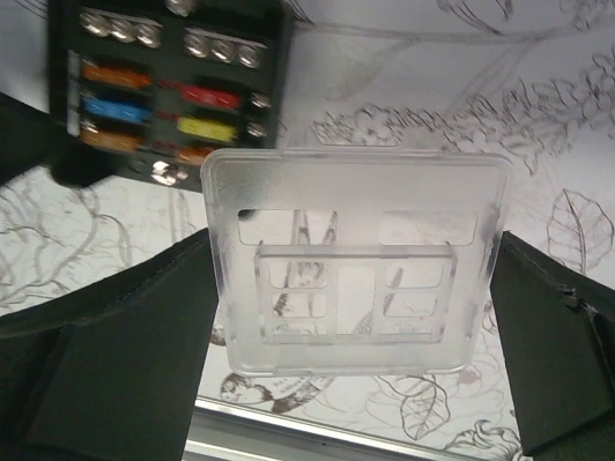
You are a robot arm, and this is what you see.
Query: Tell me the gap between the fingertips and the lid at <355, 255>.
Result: About 1.8 centimeters from the lid at <355, 255>.
